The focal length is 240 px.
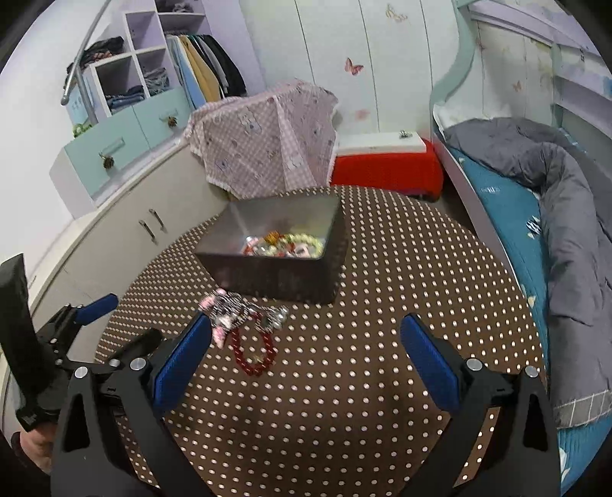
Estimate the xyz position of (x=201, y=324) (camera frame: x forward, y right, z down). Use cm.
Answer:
(9.2, -4.5, 3.2)

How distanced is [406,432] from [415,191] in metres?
1.443

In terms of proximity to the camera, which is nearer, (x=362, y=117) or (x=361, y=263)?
(x=361, y=263)

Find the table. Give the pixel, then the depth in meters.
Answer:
[344, 401], 0.155 meters

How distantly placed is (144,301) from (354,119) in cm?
159.0

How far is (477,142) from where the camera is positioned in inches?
33.98

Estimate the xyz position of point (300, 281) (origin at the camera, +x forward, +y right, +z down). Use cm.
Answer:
(20.7, -0.4, 2.8)

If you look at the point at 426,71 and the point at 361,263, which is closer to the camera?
the point at 361,263

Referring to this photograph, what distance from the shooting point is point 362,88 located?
4.088 feet

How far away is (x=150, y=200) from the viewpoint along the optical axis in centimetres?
76.4

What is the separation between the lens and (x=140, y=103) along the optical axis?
2.288 ft

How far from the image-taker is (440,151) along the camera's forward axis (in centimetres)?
118.5

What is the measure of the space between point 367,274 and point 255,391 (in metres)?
0.159

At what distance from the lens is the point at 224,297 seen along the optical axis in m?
0.257

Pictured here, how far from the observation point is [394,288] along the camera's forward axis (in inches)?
8.65

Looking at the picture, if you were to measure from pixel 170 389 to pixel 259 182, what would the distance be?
1085 mm

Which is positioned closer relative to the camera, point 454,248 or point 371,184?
point 454,248

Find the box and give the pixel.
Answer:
[279, 252]

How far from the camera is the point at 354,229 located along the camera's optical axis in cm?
29.3
